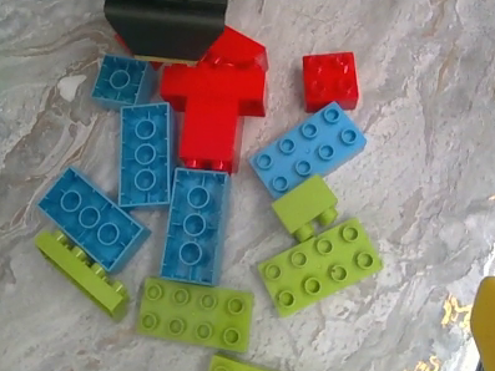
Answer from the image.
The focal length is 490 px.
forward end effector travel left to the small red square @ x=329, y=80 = 21cm
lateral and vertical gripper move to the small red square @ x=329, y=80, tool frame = Right 6cm, then down 3cm
